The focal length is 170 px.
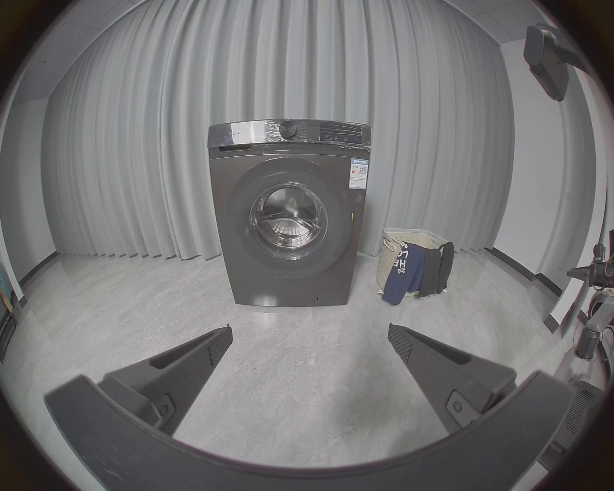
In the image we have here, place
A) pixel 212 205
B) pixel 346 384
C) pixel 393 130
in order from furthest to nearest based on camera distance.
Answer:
pixel 212 205
pixel 393 130
pixel 346 384

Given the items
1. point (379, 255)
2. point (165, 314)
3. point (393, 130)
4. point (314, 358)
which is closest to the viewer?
point (314, 358)

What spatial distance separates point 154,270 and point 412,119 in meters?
2.282

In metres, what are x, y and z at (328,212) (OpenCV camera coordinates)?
(0.078, -0.119, 0.598)

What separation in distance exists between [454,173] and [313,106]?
1.330 metres

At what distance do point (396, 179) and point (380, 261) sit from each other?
26.02 inches

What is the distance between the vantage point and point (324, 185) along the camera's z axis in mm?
544

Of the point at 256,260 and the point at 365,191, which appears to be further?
the point at 256,260

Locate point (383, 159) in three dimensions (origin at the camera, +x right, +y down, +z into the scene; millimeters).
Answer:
(542, -608, 1039)

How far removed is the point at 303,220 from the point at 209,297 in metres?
0.719

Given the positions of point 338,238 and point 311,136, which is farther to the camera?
point 338,238

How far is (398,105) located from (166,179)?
1692 millimetres

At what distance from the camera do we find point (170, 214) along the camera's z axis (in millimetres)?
1020

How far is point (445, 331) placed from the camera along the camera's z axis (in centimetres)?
63.9

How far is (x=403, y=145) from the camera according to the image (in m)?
1.008

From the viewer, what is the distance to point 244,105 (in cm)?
81.2

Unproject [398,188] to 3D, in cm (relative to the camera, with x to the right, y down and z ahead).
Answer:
(70.3, -43.7, 114.4)

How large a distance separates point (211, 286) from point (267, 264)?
1.799ft

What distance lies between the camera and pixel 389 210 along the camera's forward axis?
1246 millimetres

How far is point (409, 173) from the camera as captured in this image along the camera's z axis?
3.453 ft

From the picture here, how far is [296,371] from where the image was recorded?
1.759 ft

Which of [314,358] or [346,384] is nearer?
[346,384]

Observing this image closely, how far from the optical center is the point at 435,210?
1218 mm
